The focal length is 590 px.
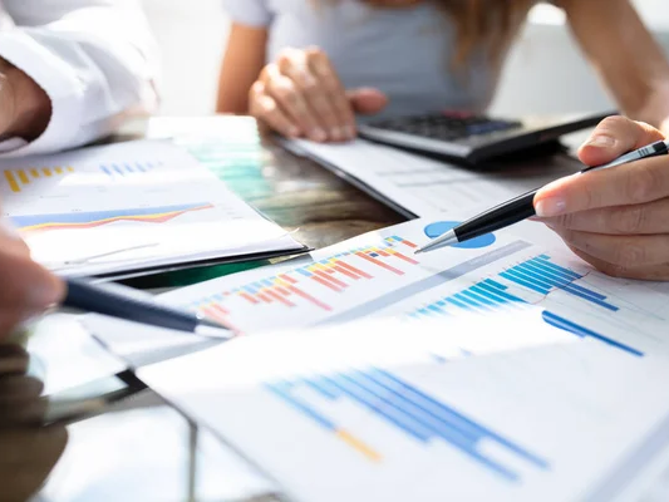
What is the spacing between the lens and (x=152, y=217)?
0.36 metres

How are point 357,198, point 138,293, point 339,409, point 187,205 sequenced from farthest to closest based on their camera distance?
point 357,198
point 187,205
point 138,293
point 339,409

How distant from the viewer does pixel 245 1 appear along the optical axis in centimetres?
87

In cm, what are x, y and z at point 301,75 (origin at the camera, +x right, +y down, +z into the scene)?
(-3, -19, 63)

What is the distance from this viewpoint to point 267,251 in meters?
0.33

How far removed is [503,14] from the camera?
0.80m

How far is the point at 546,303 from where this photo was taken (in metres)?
0.30

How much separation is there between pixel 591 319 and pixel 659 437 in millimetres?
82

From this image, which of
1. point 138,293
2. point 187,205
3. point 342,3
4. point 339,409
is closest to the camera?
point 339,409

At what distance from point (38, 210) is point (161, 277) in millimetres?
104

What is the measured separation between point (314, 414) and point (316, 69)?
1.64ft

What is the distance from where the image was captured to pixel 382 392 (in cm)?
22

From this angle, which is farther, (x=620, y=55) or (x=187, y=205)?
(x=620, y=55)

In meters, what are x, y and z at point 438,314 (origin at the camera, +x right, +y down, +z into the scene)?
(0.05, 0.03, 0.28)

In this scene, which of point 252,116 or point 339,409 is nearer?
point 339,409

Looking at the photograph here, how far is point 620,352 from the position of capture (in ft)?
0.86

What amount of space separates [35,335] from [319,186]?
0.26 m

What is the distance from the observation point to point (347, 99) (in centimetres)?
63

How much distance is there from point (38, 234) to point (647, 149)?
340 millimetres

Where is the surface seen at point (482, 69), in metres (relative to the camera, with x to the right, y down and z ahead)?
(0.22, -0.27, 0.88)

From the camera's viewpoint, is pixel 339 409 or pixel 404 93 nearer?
pixel 339 409

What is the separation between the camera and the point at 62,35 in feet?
1.54

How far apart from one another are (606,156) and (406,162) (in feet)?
0.73
